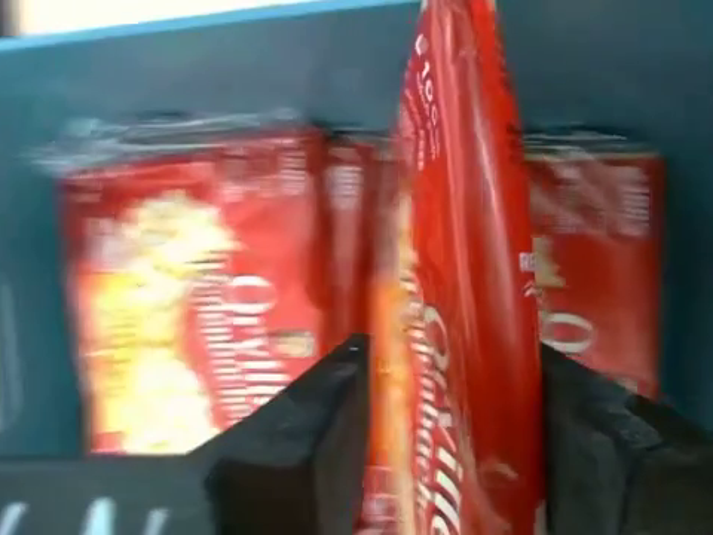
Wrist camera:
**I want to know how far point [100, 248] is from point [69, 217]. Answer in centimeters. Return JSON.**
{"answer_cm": 2.0}

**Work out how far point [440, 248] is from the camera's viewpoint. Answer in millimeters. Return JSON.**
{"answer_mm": 85}

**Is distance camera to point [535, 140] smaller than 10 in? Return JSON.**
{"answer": true}

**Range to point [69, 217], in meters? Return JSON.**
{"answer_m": 0.190}

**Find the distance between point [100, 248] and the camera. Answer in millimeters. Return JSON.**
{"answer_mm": 184}

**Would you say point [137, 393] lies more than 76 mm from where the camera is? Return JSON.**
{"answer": true}

